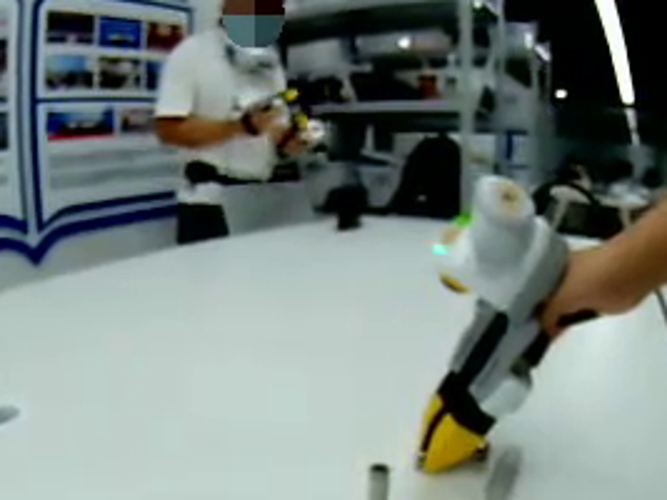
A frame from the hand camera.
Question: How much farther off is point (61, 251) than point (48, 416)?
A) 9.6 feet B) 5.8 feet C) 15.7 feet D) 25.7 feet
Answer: B

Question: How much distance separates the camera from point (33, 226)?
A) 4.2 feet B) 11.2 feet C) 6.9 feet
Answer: C

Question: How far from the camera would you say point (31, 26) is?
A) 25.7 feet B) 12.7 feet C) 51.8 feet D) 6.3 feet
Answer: D

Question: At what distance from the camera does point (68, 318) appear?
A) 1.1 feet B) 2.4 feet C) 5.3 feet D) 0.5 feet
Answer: B

